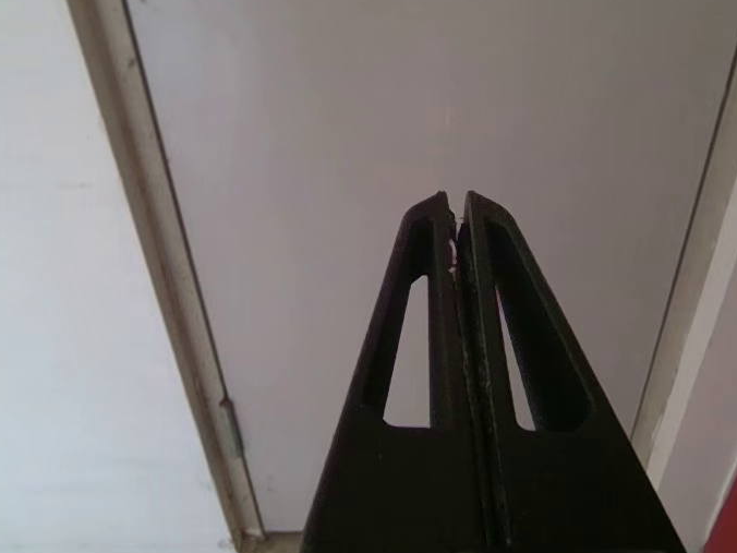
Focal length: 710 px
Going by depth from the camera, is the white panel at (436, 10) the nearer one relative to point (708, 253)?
yes
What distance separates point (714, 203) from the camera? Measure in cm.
66.4
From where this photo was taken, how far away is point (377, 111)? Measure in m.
0.611
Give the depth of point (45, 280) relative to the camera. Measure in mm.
705
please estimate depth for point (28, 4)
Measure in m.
0.530
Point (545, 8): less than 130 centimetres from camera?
yes
